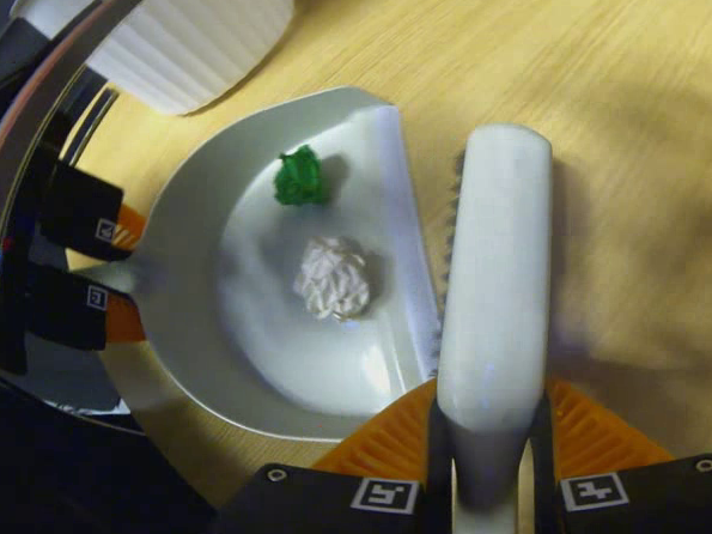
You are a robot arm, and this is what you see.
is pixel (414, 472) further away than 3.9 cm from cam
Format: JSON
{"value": true}
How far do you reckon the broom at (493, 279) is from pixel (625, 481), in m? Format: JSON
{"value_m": 0.084}
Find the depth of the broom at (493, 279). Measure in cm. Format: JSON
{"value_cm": 12.2}
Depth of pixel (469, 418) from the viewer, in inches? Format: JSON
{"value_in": 4.5}
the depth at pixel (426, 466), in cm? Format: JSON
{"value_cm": 9.3}
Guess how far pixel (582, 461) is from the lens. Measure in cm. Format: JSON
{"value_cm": 7.8}
